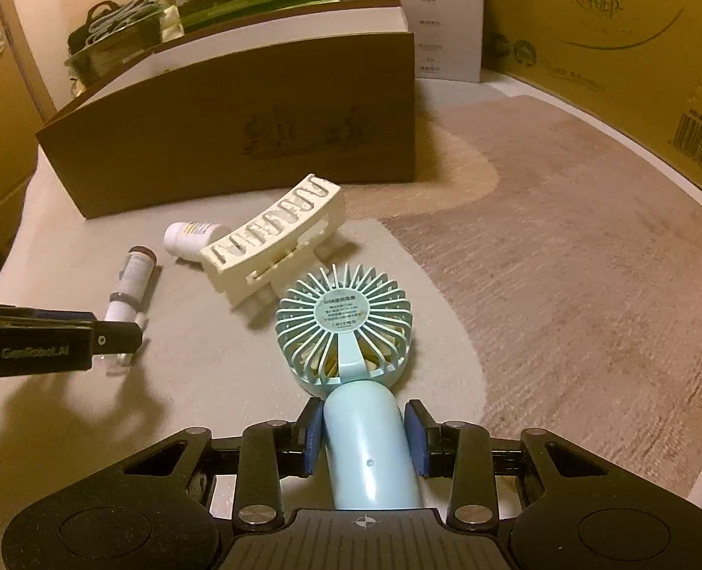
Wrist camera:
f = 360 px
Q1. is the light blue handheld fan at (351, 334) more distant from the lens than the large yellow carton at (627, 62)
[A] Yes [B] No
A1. [B] No

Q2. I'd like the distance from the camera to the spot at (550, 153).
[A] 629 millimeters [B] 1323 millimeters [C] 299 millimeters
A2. [C] 299 millimeters

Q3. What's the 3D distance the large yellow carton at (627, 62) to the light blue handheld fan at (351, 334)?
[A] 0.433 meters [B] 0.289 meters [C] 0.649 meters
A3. [A] 0.433 meters

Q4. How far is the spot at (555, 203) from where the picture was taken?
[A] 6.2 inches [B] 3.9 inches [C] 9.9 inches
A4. [C] 9.9 inches

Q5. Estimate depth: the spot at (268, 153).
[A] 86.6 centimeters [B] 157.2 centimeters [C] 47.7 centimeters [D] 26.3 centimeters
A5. [D] 26.3 centimeters

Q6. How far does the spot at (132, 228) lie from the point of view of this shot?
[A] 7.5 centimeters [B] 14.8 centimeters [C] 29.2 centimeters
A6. [C] 29.2 centimeters

